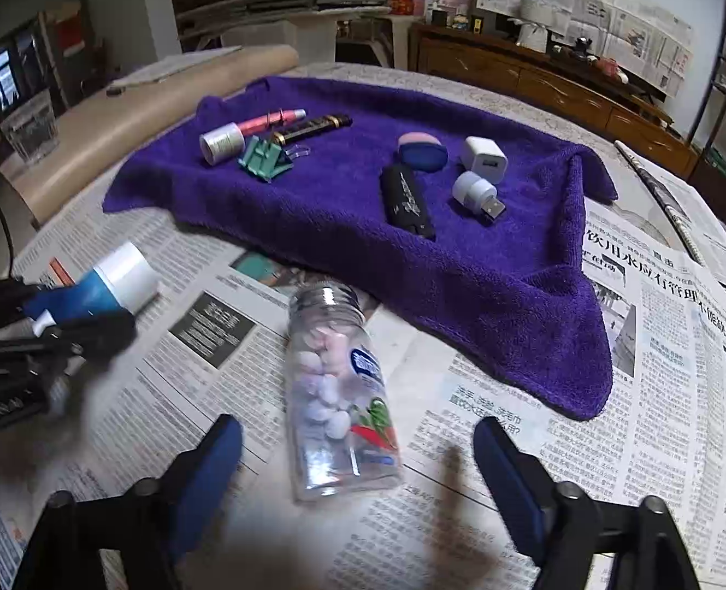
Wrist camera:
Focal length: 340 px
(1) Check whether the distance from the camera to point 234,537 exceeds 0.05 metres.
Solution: yep
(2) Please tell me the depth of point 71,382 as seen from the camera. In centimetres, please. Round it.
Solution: 13 centimetres
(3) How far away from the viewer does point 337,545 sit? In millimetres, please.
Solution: 99 millimetres
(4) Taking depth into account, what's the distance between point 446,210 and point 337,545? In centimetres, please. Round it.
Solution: 19 centimetres
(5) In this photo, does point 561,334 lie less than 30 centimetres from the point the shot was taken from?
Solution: yep
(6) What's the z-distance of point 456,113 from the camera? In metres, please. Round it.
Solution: 0.27 metres
